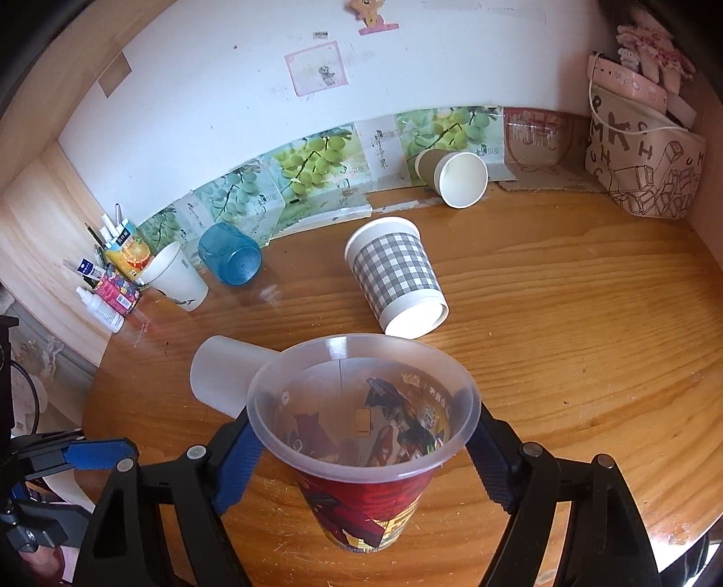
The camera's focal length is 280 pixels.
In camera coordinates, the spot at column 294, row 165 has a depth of 38.0 cm.
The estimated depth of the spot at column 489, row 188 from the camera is 32.7 cm.
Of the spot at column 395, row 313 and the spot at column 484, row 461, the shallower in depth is the spot at column 484, row 461.
